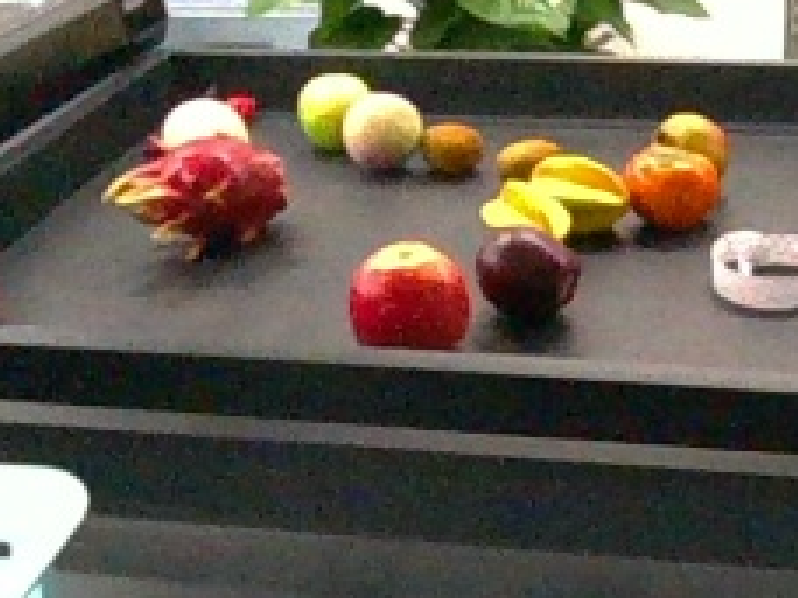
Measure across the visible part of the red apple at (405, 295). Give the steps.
True span ~ 9.2 cm
Opposite edges: (351, 295), (470, 295)
Apparent span = 470 - 351 = 119 px
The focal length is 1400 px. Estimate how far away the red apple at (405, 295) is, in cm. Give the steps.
Depth = focal length * true span / apparent span = 1400 * 9.2 / 119 = 108.2 cm
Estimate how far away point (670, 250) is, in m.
1.255
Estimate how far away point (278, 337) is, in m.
1.116
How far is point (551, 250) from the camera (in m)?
1.135
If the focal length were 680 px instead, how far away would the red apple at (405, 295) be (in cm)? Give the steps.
Depth = focal length * true span / apparent span = 680 * 9.2 / 119 = 52.6 cm
